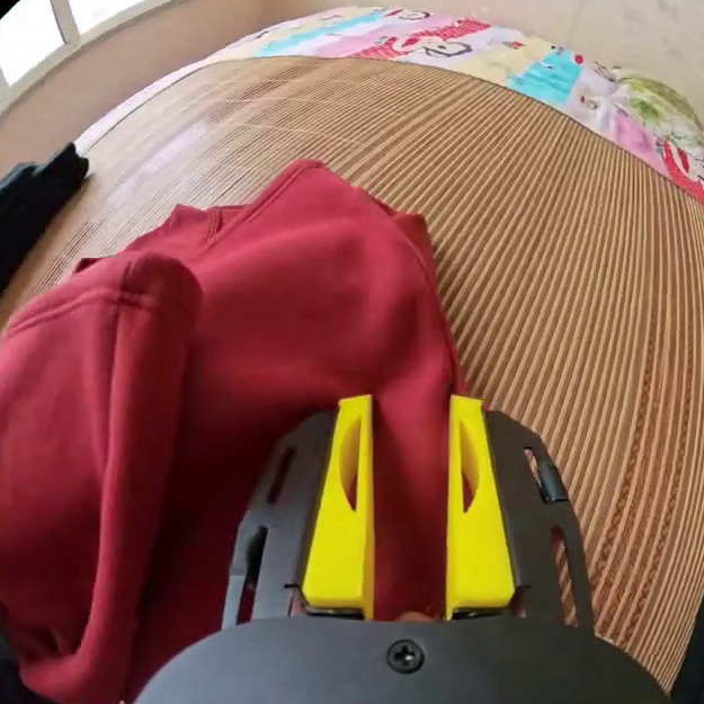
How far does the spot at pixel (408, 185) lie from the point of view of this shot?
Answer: 10.7 in
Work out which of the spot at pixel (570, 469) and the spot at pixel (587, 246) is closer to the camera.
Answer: the spot at pixel (570, 469)
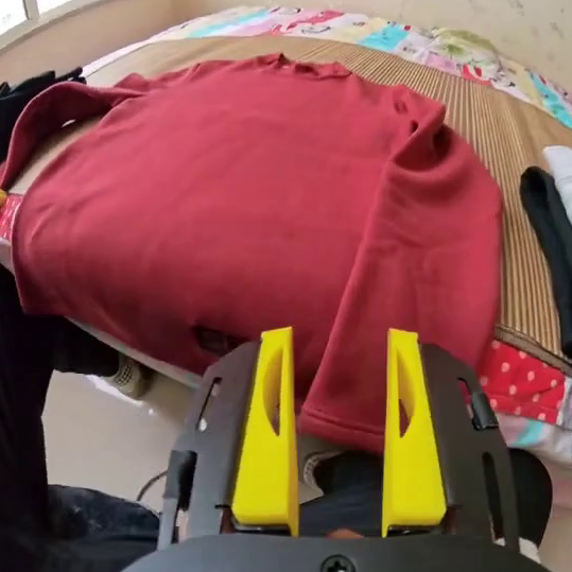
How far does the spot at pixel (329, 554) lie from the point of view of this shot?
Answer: 1.5 in
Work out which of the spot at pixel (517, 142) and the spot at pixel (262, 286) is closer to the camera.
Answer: the spot at pixel (262, 286)
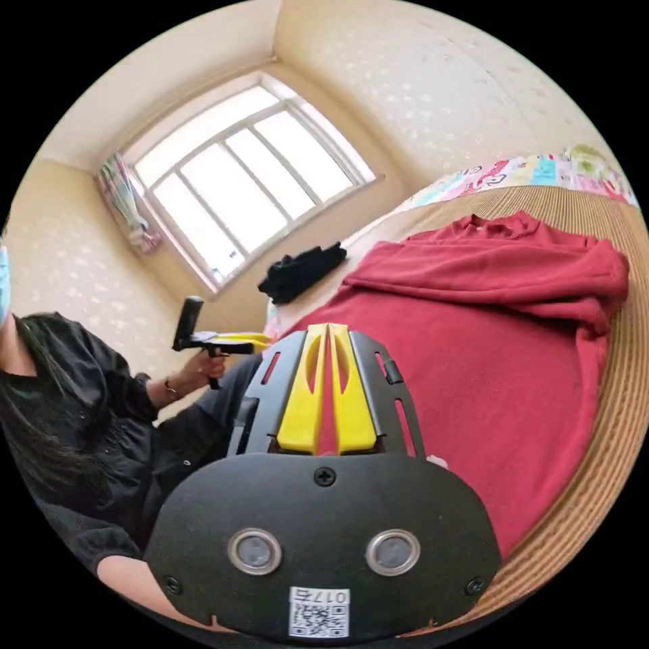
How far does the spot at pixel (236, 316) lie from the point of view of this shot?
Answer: 58.9 in
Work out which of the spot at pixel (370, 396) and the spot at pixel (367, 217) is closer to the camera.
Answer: the spot at pixel (370, 396)
